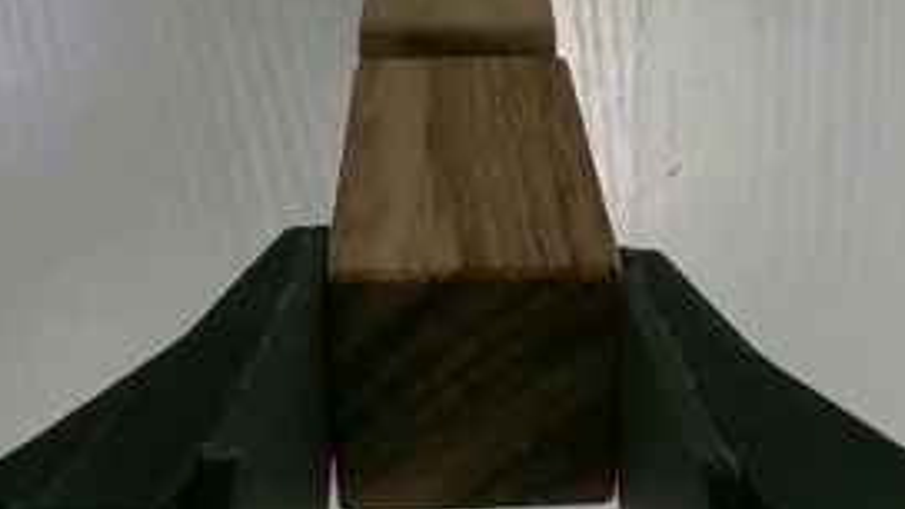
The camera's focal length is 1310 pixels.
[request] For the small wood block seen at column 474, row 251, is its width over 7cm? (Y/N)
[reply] N
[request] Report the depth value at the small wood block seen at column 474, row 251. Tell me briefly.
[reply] Estimated at 13cm.
